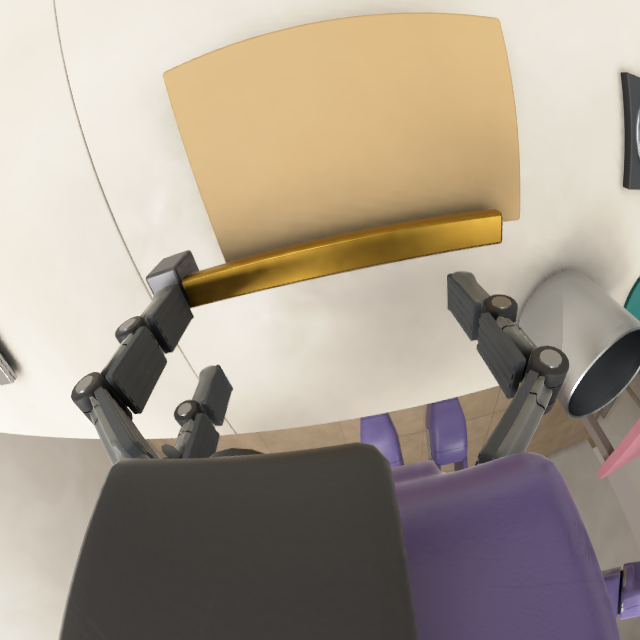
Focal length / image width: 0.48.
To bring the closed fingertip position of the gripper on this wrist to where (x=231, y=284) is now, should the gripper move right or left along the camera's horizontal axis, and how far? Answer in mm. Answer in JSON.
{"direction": "left", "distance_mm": 44}

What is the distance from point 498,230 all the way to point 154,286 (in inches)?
6.80

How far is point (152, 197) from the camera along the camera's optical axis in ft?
0.60

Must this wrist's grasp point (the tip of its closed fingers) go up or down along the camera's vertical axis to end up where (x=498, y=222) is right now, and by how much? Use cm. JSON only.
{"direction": "up", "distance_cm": 4.5}

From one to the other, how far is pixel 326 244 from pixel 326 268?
0.038 feet

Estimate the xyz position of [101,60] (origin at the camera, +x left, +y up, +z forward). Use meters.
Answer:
(0.150, 0.178, 0.119)

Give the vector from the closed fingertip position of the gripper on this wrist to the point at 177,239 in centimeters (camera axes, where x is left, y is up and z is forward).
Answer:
(10.5, 5.7, 4.9)

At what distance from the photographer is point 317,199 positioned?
0.13 meters

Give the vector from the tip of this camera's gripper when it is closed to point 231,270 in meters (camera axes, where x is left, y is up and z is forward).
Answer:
(0.043, 0.021, -0.015)

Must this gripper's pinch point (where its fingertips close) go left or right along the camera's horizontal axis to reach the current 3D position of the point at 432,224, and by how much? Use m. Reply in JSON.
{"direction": "right", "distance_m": 0.049}

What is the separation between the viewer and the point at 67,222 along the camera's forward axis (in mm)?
186

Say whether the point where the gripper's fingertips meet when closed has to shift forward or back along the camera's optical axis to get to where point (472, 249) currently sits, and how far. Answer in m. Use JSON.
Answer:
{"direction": "forward", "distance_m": 0.058}

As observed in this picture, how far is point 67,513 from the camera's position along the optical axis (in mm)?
1004

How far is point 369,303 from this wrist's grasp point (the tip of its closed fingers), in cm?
9.2

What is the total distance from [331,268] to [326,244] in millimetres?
12

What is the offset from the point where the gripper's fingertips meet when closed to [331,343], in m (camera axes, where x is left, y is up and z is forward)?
(-0.008, -0.021, 0.106)

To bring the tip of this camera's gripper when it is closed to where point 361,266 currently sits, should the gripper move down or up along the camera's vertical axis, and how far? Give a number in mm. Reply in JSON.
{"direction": "up", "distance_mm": 23}

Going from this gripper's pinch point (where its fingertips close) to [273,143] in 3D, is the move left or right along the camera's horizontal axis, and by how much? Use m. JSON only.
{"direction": "left", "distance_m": 0.022}

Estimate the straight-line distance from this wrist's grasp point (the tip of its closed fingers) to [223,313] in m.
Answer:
0.12

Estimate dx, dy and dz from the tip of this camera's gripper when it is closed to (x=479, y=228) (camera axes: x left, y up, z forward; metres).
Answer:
(-0.074, 0.041, -0.026)
